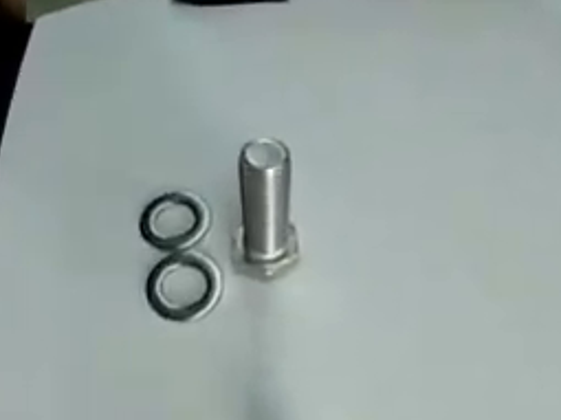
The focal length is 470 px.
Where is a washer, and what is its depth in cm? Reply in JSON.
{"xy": [177, 199], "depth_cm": 23.9}
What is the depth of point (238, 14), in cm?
34.9
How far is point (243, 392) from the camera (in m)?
0.188
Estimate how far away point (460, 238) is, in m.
0.228
